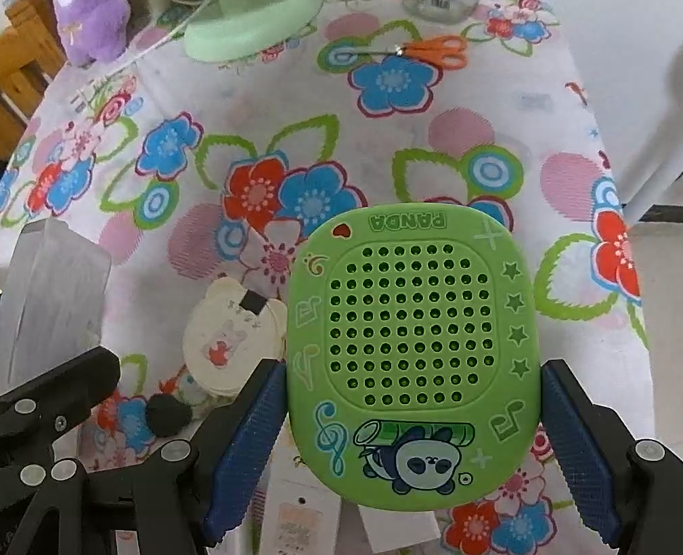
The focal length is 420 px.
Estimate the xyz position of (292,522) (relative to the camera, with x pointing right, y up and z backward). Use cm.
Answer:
(-3.4, -14.1, -21.0)

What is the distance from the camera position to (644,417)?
0.673 ft

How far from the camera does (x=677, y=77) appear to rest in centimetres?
48.3

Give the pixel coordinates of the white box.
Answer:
[51, 297]

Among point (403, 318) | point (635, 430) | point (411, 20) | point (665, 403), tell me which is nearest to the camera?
point (403, 318)

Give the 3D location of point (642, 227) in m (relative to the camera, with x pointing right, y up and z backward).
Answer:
(0.860, 0.141, -0.967)

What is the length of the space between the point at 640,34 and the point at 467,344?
0.65 meters

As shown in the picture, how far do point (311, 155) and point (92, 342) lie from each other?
236 mm

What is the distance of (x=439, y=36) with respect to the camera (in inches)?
14.15

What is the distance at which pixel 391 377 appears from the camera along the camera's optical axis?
11.2 cm

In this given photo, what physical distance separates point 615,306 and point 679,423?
930 millimetres

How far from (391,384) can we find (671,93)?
791 mm

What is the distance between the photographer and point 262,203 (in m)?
0.32

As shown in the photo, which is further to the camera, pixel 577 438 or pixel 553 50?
pixel 553 50

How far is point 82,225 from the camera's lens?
0.35m

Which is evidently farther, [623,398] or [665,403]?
[665,403]

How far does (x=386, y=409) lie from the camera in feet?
0.36

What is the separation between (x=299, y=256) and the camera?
12.8 centimetres
